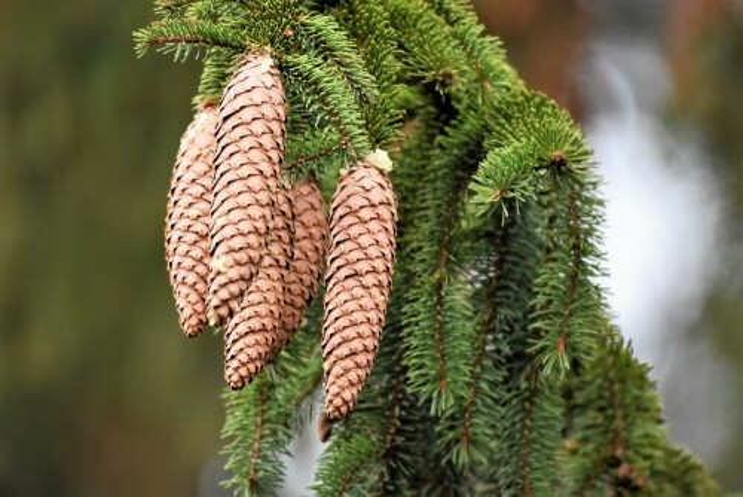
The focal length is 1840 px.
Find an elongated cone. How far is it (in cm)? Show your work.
Pixel: (244, 180)
Opposite edges: (220, 323), (262, 55)
Size in pixels = sqrt((262 - 220)^2 + (323 - 55)^2) = 271 px
Physical size: about 12.7 cm
Distance from the camera = focal length * physical size / size in pixels = 1840 * 12.7 / 271 = 86.2 cm
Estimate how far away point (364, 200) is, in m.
0.92
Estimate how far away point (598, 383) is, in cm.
113.3
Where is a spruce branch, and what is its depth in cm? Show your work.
Pixel: (186, 37)
Opposite edges: (134, 37), (244, 37)
Size in pixels = 244 - 134 = 110 px
Physical size: about 5.4 cm
Distance from the camera = focal length * physical size / size in pixels = 1840 * 5.4 / 110 = 90.3 cm
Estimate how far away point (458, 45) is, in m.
1.03
